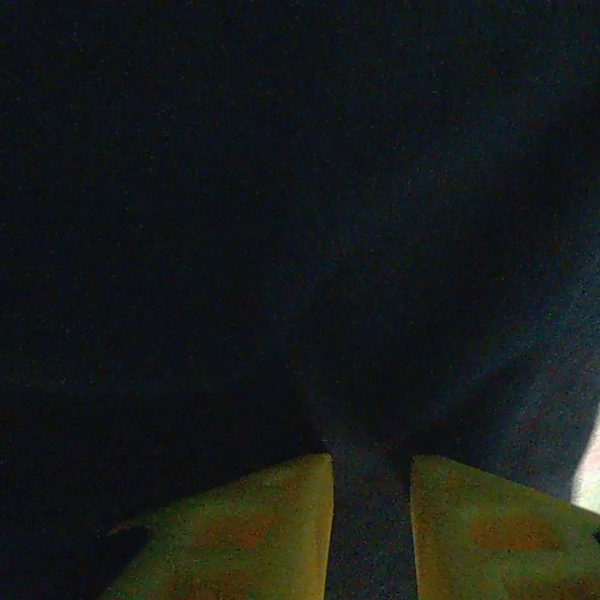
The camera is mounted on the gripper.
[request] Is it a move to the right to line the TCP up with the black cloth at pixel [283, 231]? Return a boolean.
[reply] False
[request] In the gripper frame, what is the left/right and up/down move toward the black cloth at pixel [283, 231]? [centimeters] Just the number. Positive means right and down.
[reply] [-1.6, -4.4]
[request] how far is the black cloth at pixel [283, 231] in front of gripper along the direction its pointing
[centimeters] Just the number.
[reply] 1.4
